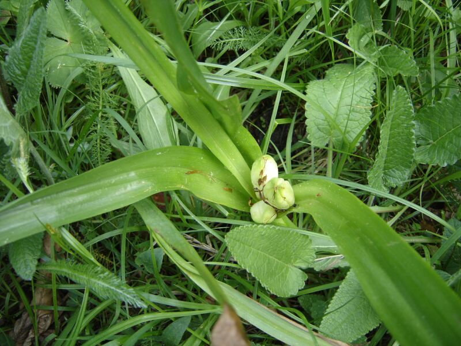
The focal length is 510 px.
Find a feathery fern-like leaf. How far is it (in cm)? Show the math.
Pixel: (96, 280)
Edge pixels: (42, 264), (144, 304)
Size in the image = √((144 − 42)² + (304 − 264)²) = 110 px
Physical size ≈ 6.8 cm
Distance from the camera = focal length × physical size ÷ size in the image = 510 × 6.8 ÷ 110 = 31.5 cm
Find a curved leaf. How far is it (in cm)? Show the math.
Pixel: (272, 256)
Edge pixels: (229, 232), (306, 275)
Size in the image = √((306 − 229)² + (275 − 232)²) = 88 px
Physical size ≈ 5.7 cm
Distance from the camera = focal length × physical size ÷ size in the image = 510 × 5.7 ÷ 88 = 33.0 cm
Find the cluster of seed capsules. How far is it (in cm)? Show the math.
Pixel: (269, 191)
Edge pixels: (266, 155), (271, 221)
Size in the image = √((271 − 266)² + (221 − 155)²) = 66 px
Physical size ≈ 4.3 cm
Distance from the camera = focal length × physical size ÷ size in the image = 510 × 4.3 ÷ 66 = 33.2 cm
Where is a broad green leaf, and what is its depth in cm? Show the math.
Pixel: (27, 63)
Edge pixels: (21, 113), (37, 10)
Size in the image = √((37 − 21)² + (113 − 10)²) = 104 px
Physical size ≈ 6.7 cm
Distance from the camera = focal length × physical size ÷ size in the image = 510 × 6.7 ÷ 104 = 32.9 cm
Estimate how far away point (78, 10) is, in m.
0.40
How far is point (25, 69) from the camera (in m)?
0.33
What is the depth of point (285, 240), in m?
0.33
